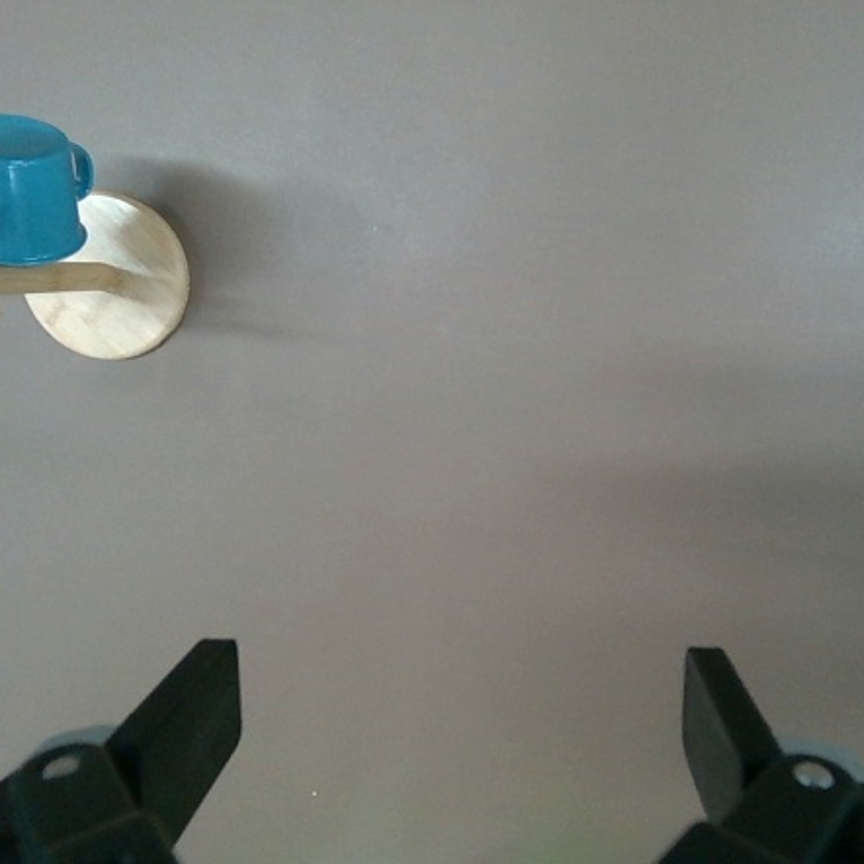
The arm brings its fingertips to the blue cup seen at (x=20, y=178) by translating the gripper 278 mm left, 169 mm up and 292 mm forward.
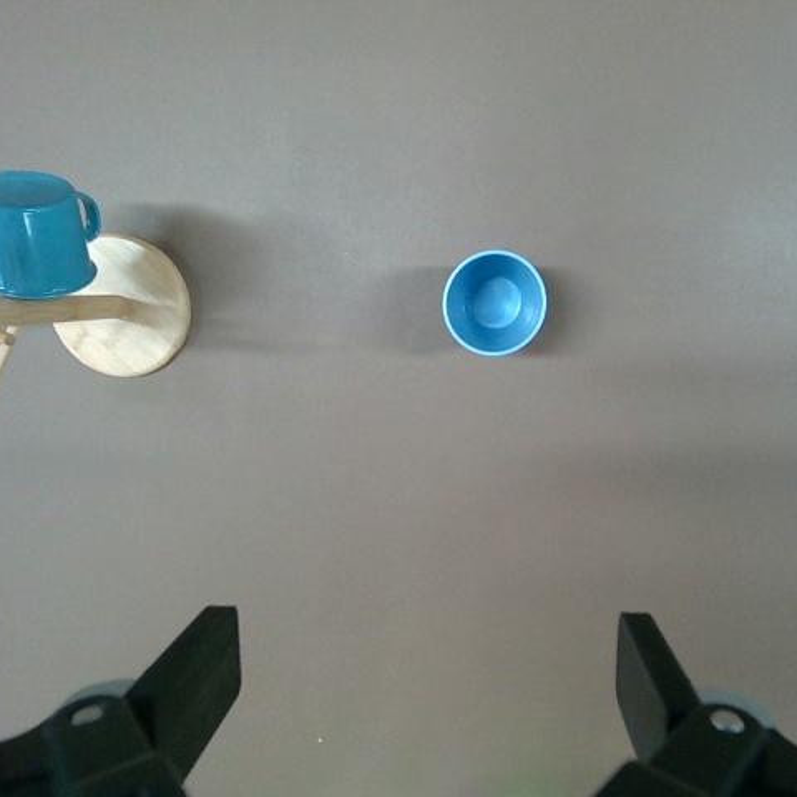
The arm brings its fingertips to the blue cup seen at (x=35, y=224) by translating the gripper 289 mm left, 162 mm up and 290 mm forward.
